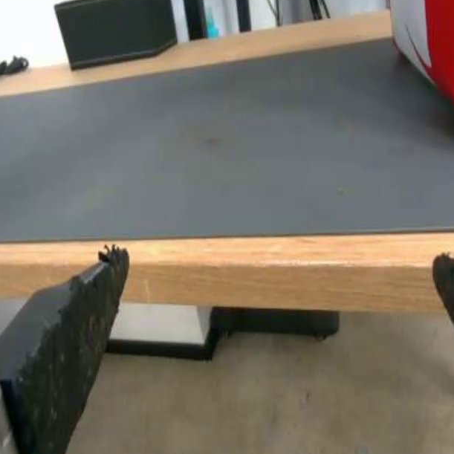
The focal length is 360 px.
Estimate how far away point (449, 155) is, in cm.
25.2
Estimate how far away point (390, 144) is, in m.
0.28
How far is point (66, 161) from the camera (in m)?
0.37
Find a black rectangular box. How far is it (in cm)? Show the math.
Pixel: (107, 29)
Opposite edges: (62, 35), (173, 17)
Span in pixels = sqrt((173 - 62)**2 + (35 - 17)**2) = 112 px
Physical span ~ 22.7 cm
Depth = focal length * physical span / span in pixels = 360 * 22.7 / 112 = 73.0 cm
